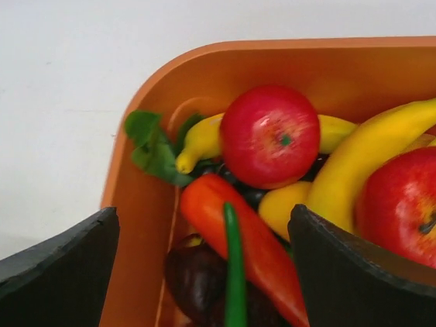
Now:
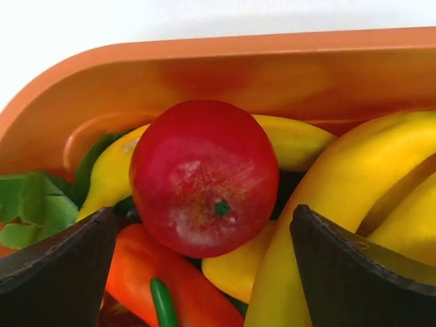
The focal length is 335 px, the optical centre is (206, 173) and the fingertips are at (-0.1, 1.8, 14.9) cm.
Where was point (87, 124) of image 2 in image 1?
[189, 101]
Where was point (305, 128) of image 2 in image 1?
[337, 119]
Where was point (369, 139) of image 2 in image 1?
[383, 119]
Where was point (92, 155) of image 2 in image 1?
[187, 126]
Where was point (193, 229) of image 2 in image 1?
[263, 156]
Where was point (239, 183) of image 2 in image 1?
[296, 126]
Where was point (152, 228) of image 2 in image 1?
[233, 159]
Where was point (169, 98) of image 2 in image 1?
[246, 87]
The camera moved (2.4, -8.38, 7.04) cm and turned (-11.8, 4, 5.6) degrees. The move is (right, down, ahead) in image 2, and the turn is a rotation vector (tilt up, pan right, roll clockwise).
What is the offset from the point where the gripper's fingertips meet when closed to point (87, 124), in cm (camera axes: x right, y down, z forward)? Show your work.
Match in image 1: (189, 101)
Lens distortion: small
Without the rotation = (189, 101) rotated by (11.8, -4, -5.6) degrees = (152, 27)
Disparity in y = 27 - 124 = -97 px
Pixels from centre = 27 - 173 = -146 px
Depth = (focal length × move down - pixels from centre × move ahead) / disparity = (335 × (-8.38) - (-146) × 7.04) / (-97) = (-2807.3 - (-1027.84)) / (-97) = -1779.46 / (-97) = 18.3 cm
Right of the camera = (x - centre x) × depth / focal length = (87 - 206) × 18.3 / 335 = -6.5 cm
Down from the camera = (y - centre y) × depth / focal length = (124 - 173) × 18.3 / 335 = -2.7 cm
From the fingertips = (right, down, depth) - fingertips = (-6.5, -2.7, 18.3) - (-0.1, 1.8, 14.9) = (-6.4, -4.5, 3.4) cm
If I closed now, would that point be between the fingertips? no
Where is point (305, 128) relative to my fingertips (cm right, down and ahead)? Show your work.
Match in image 1: (337, 119)
Lens distortion: small
Without the rotation = (337, 119) rotated by (11.8, -4, -5.6) degrees = (308, 35)
Disparity in y = 35 - 128 = -93 px
Pixels from centre = 35 - 173 = -138 px
Depth = (focal length × move down - pixels from centre × move ahead) / disparity = (335 × (-8.38) - (-138) × 7.04) / (-93) = (-2807.3 - (-971.52)) / (-93) = -1835.78 / (-93) = 19.7 cm
Right of the camera = (x - centre x) × depth / focal length = (305 - 206) × 19.7 / 335 = 5.8 cm
Down from the camera = (y - centre y) × depth / focal length = (128 - 173) × 19.7 / 335 = -2.6 cm
From the fingertips = (right, down, depth) - fingertips = (5.8, -2.6, 19.7) - (-0.1, 1.8, 14.9) = (5.9, -4.4, 4.8) cm
If I closed now, would that point be between the fingertips? no
